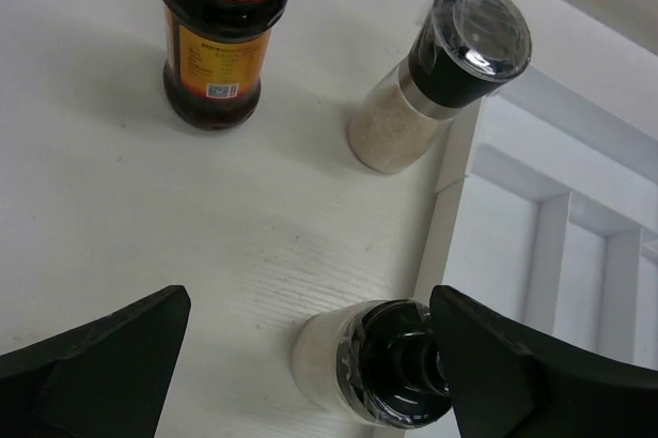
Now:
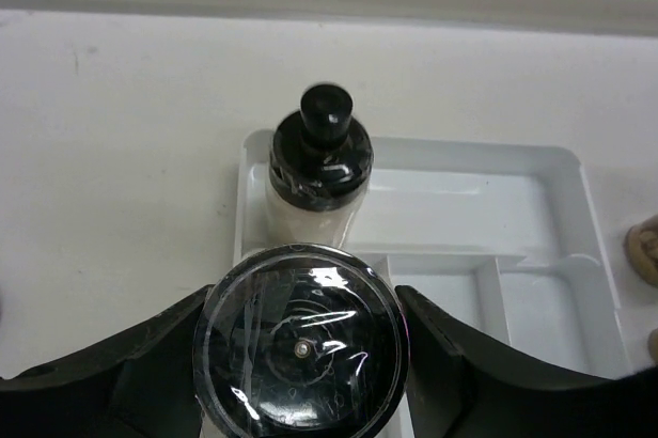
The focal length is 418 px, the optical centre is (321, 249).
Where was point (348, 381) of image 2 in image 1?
moved
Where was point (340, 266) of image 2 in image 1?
moved
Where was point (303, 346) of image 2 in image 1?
moved
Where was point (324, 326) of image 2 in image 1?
moved
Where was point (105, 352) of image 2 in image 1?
on the gripper
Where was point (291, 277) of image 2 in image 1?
moved
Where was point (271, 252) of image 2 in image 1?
moved
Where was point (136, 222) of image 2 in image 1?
[372, 83]
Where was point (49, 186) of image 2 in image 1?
[308, 19]
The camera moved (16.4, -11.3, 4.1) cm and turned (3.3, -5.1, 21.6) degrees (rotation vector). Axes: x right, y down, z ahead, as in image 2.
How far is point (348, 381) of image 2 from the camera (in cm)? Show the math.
Match in image 1: it moved, so can't triangulate
Estimated depth ~ 11.7 cm
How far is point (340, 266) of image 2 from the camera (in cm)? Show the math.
Match in image 1: it moved, so can't triangulate
Estimated depth ~ 12.6 cm
